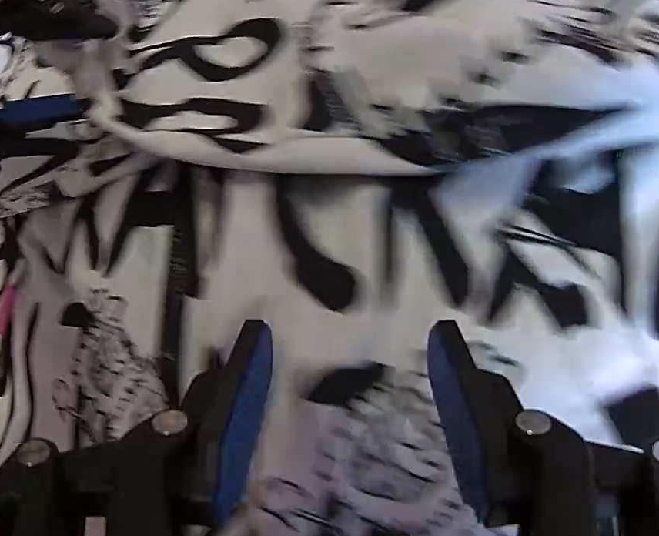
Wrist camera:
What's the distance to the spot at (15, 311) from the camera position? In millimeters, please. 264 mm
From the camera's point of view, is the spot at (182, 125) more than 460 mm away? no
how about the spot at (618, 1), is it farther than 100 mm from the camera yes
does the spot at (526, 295) sit further than 80 mm away from the lens yes
Please tell me the depth of the spot at (215, 142) as seen from the camera. In millimeters, please. 199 mm
the depth at the spot at (635, 437)? In millimeters, please. 123 mm
How far is the spot at (70, 175) to the spot at (618, 1)? In millimeters, please. 303 mm
